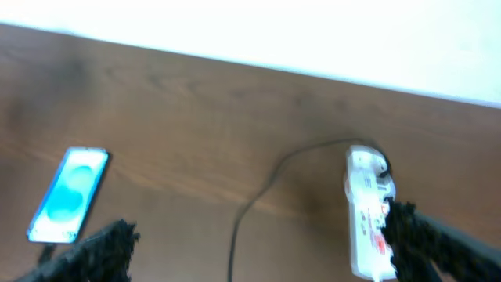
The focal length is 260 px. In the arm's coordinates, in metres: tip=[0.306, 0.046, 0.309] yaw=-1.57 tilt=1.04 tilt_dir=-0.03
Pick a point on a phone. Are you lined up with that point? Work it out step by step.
Phone: pixel (63, 208)
Going straight down, the gripper lands: below the picture
Offset right in the picture ≈ -0.277 m
Offset up in the picture ≈ 0.112 m
Picture right, in the arm's axes = (cos(yaw), sin(yaw)) = (cos(-1.57), sin(-1.57)) = (0.001, -1.000)
Picture up, in the arm's axes = (-sin(yaw), cos(yaw)) = (1.000, 0.001)
Move = offset right × picture right + offset up × picture up = -0.277 × (0.001, -1.000) + 0.112 × (1.000, 0.001) = (0.112, 0.277) m
Goal = tip + move = (0.306, 0.046) + (0.112, 0.277) = (0.418, 0.323) m
Length of the move = √(0.112² + 0.277²) = 0.299 m
Lined up (within 0.02 m)? 0.299 ≥ 0.02, so no
